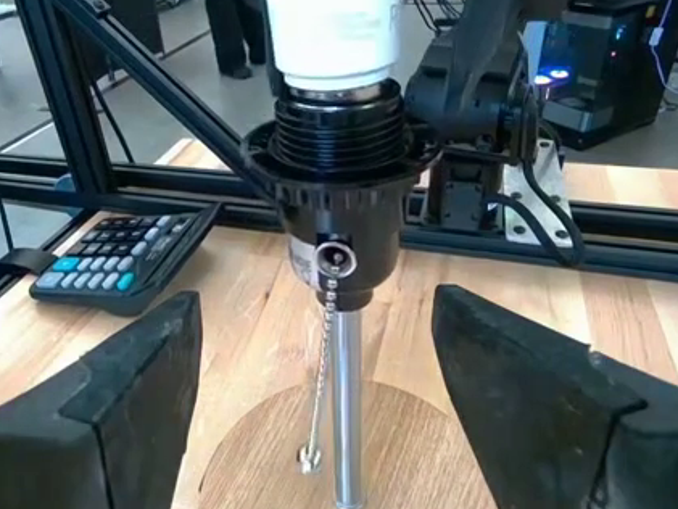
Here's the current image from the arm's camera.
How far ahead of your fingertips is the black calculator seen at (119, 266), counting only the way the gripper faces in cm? About 26.0 cm, forward only.
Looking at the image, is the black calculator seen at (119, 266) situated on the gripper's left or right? The black calculator seen at (119, 266)? left.
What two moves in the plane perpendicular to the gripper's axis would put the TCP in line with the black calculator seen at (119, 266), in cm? You'd move 12.5 cm left and 11.5 cm down.
